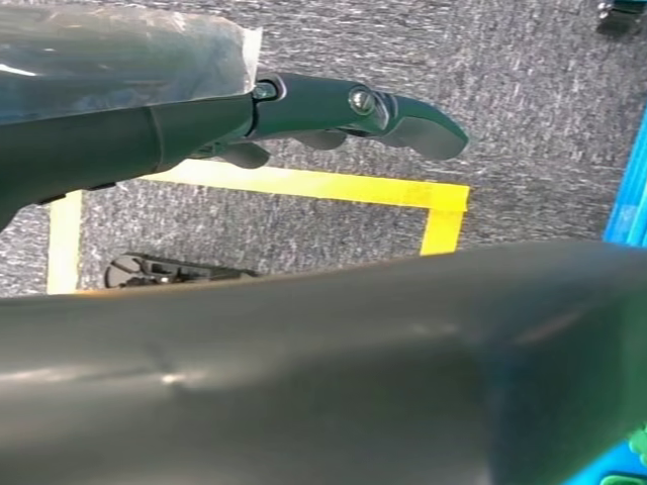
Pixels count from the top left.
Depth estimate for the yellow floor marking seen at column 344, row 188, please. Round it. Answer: 20 cm.
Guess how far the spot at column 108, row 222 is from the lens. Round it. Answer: 22 cm.
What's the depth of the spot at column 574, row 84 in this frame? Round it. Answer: 19 cm.
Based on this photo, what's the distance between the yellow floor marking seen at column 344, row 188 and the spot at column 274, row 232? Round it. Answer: 4 cm.
